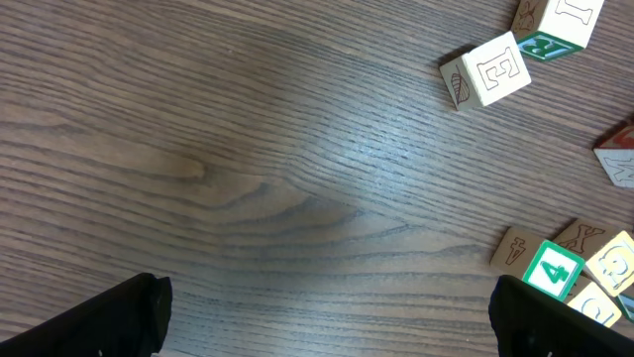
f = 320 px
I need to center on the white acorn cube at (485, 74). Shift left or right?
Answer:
Right
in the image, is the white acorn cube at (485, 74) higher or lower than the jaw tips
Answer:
Higher
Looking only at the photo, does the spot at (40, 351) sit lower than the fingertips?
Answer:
Yes
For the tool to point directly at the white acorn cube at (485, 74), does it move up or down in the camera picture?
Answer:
Up
